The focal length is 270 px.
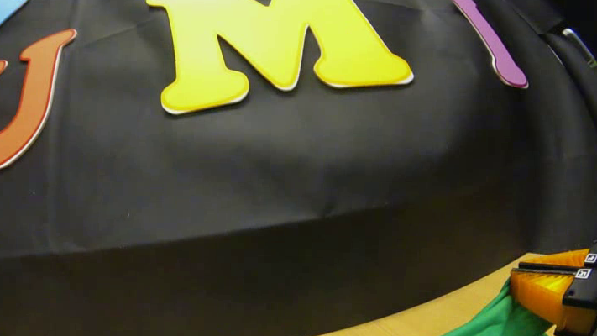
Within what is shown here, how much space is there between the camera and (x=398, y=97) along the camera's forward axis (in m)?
0.356

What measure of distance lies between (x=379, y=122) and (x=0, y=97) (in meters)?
0.550

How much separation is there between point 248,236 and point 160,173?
0.120 meters

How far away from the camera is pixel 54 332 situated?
0.166 m

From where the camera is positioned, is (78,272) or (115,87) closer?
(78,272)

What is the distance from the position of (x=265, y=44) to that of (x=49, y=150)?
0.314m

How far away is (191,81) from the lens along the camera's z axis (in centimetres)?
28.5

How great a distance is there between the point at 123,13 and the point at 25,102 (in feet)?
0.699

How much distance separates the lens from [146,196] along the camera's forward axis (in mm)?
241

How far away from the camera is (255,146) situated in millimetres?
289

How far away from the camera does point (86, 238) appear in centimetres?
20.8

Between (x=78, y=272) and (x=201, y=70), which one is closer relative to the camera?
(x=78, y=272)

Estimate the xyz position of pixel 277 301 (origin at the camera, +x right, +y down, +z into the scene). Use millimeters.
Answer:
(-14, 170, 275)

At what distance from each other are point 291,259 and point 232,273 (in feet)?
0.224

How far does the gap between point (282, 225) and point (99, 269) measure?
21.0 centimetres

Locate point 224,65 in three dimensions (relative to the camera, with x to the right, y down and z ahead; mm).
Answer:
(-79, -145, 303)

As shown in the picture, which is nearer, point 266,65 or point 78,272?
point 78,272

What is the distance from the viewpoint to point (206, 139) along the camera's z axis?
27.5 centimetres

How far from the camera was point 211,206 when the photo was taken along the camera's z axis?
10.26 inches

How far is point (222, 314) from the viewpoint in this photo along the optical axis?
0.824ft

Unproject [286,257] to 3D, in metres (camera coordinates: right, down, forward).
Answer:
(-0.009, 0.110, 0.282)
